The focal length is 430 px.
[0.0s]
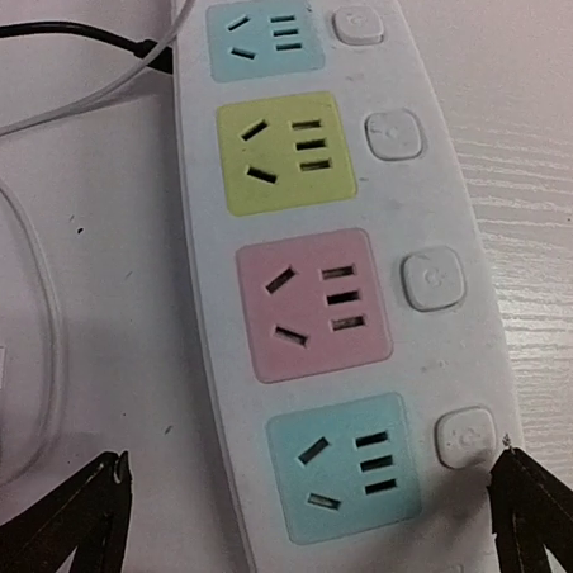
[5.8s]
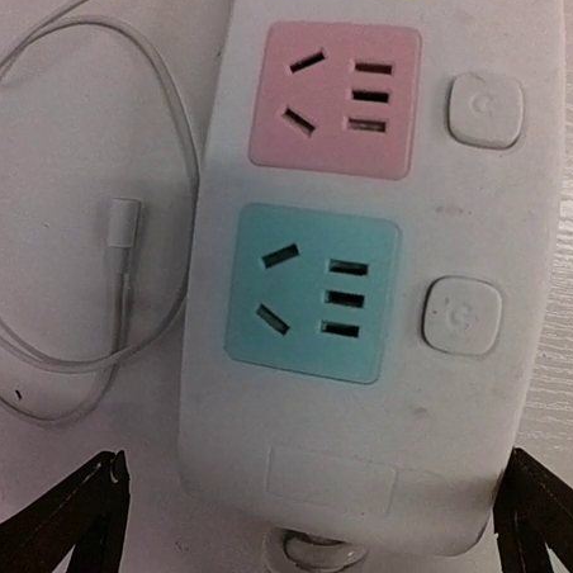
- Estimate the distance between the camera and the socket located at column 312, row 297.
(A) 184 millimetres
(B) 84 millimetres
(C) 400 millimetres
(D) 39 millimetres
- B
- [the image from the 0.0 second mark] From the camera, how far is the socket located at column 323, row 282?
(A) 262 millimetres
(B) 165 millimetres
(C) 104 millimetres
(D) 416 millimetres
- C
